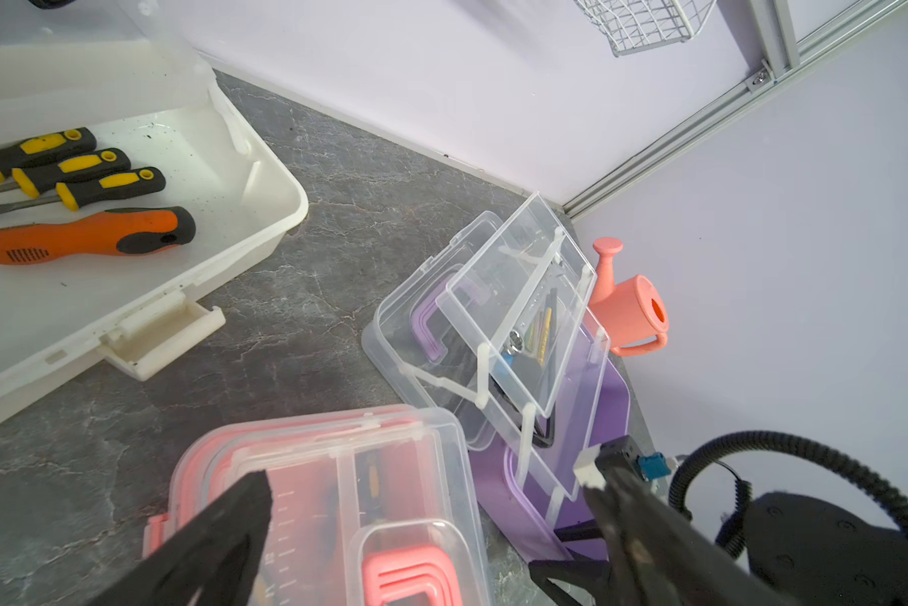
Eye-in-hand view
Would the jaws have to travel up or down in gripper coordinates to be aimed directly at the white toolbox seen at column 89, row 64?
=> Go up.
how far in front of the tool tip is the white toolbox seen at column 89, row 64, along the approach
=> Approximately 190 mm.
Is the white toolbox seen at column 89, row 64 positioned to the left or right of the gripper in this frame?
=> Easy: left.
